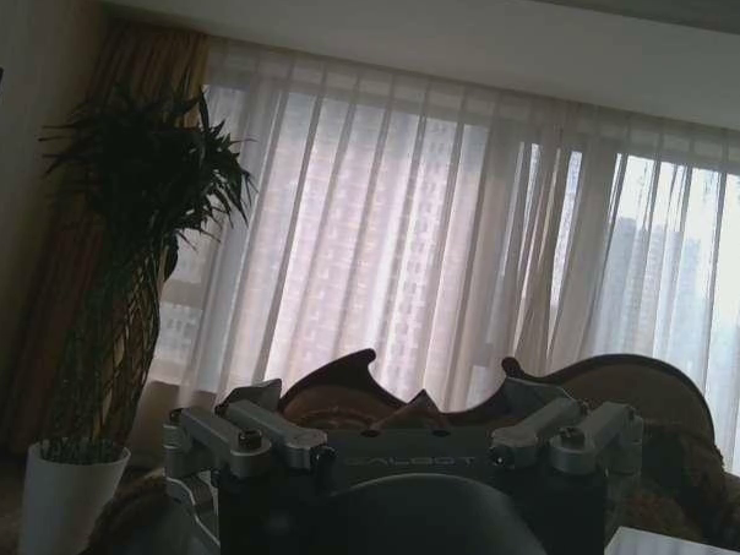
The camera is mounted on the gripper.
Query: Order the surface at (593, 179) and the surface at (496, 14) by distance to the camera: which is closest?
Result: surface at (496, 14)
Query: What is the Euclidean distance between the surface at (115, 374) and the surface at (660, 373)? Measure in m. A rough figure will do. Just the number.
Result: 2.3
Query: Is the surface at (660, 373) nearer the camera than the surface at (420, 292), or is it the reverse?
Result: surface at (660, 373)
Query: Please identify which of the surface at (173, 207) and the surface at (554, 333) is nearest the camera.
Result: surface at (173, 207)
